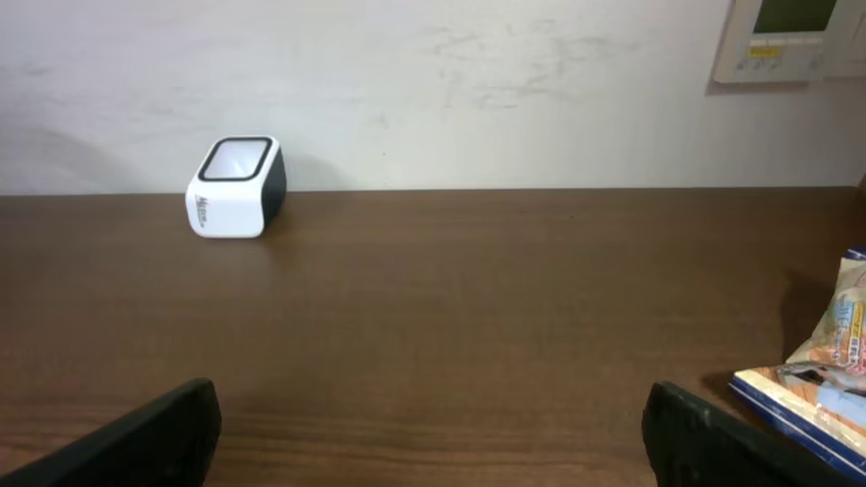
Is the snack packet at (807, 392) found on the right side of the jaws from the camera's view?
[A] No
[B] Yes
=> B
How much does the wrist need to advance for the fingertips to be even with the snack packet at (807, 392)?
[A] 11 inches
[B] 5 inches
=> B
